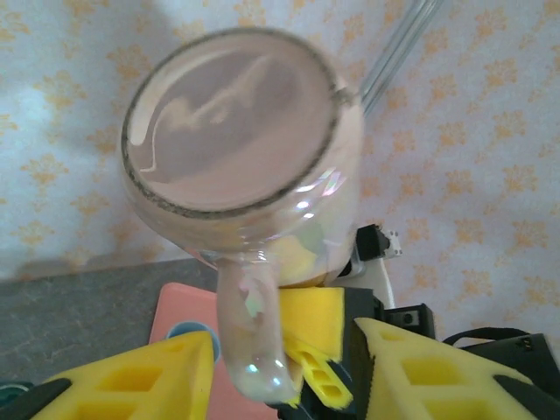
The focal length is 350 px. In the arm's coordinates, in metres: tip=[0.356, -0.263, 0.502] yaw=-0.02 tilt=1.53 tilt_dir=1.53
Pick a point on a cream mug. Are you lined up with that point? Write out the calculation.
Cream mug: at (243, 126)
Spot straight below the gripper: (260, 361)
Offset right in the image ≈ -0.033 m
Offset up in the image ≈ 0.037 m
Image right, in the arm's axes = (cos(yaw), sin(yaw)) = (cos(-0.02), sin(-0.02)) = (1.000, -0.020)
Image up, in the arm's axes = (-sin(yaw), cos(yaw)) = (0.020, 1.000)
Move = offset right × image right + offset up × image up = -0.033 × (1.000, -0.020) + 0.037 × (0.020, 1.000) = (-0.032, 0.038) m
New position = tip + move = (0.356, -0.263) + (-0.032, 0.038) = (0.324, -0.225) m
Length of the move = √((-0.032)² + 0.038²) = 0.050 m
Lined up (within 0.02 m)? 0.050 ≥ 0.02, so no
